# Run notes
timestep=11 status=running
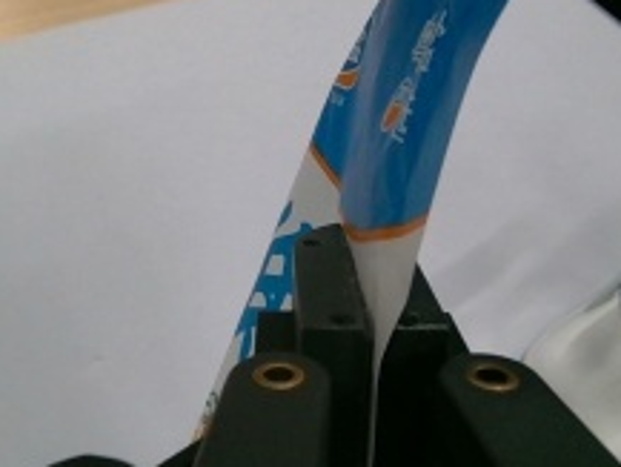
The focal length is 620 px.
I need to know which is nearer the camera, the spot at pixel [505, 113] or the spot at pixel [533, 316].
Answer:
The spot at pixel [533, 316].
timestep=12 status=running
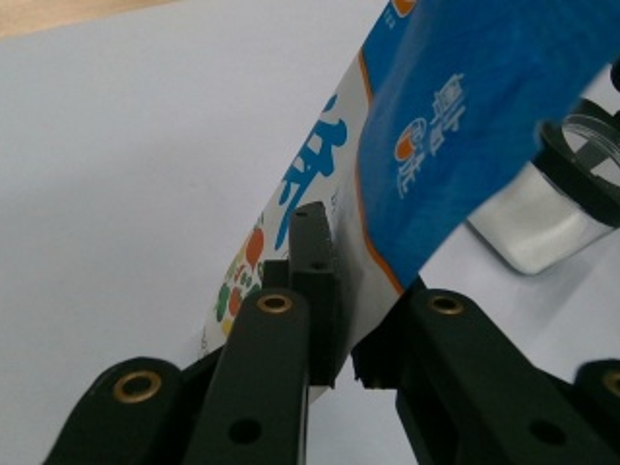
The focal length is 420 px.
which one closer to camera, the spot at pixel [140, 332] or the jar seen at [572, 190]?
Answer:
The spot at pixel [140, 332].
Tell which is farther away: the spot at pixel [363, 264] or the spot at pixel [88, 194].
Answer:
The spot at pixel [88, 194].
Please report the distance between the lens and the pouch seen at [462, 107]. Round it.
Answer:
0.06 m.
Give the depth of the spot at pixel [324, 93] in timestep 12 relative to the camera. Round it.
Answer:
0.33 m.
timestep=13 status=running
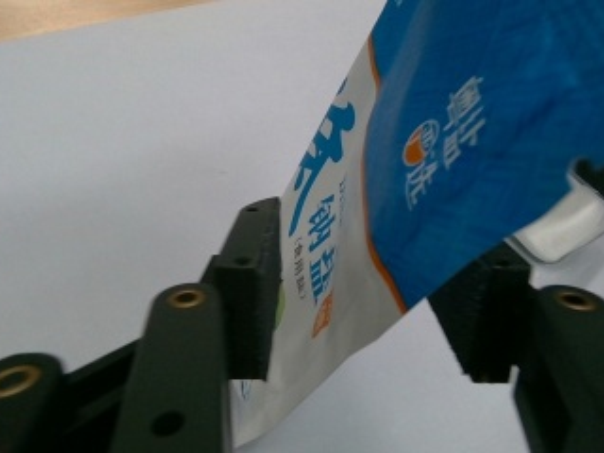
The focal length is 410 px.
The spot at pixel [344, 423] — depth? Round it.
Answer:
0.19 m.
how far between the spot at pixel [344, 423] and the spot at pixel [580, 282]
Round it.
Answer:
0.20 m.
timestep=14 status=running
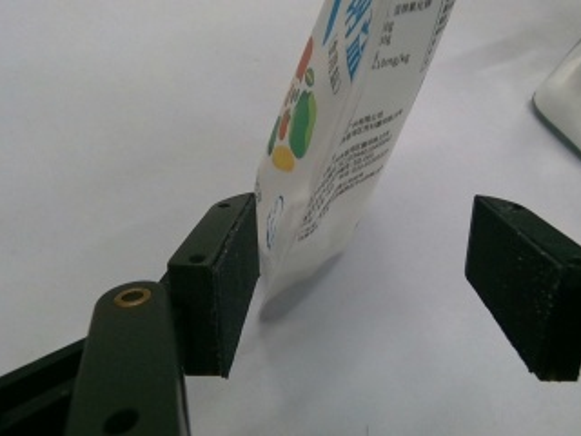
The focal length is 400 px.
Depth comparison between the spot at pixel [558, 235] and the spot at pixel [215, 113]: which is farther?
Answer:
The spot at pixel [215, 113].
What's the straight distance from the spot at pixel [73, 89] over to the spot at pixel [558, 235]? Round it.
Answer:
0.21 m.
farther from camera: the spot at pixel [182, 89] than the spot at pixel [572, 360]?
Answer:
Yes.
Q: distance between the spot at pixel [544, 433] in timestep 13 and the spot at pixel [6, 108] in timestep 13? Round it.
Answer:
0.29 m.
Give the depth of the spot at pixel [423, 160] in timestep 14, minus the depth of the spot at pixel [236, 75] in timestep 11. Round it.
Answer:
-0.13 m.
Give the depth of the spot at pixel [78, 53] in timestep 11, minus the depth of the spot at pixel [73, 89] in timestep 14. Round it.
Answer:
0.11 m.
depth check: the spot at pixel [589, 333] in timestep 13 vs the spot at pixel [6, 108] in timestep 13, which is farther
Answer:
The spot at pixel [6, 108] in timestep 13.
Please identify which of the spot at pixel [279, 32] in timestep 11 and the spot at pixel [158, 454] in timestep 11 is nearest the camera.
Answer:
The spot at pixel [158, 454] in timestep 11.
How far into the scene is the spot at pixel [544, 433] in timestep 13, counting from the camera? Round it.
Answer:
0.07 m.
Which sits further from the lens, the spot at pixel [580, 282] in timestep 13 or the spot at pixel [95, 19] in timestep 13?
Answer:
The spot at pixel [95, 19] in timestep 13.
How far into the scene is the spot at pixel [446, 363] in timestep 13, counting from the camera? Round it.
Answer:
0.22 m.
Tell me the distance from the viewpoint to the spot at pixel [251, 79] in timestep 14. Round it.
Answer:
0.22 m.
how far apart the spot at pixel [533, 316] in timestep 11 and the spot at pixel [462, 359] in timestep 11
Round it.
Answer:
0.25 m.
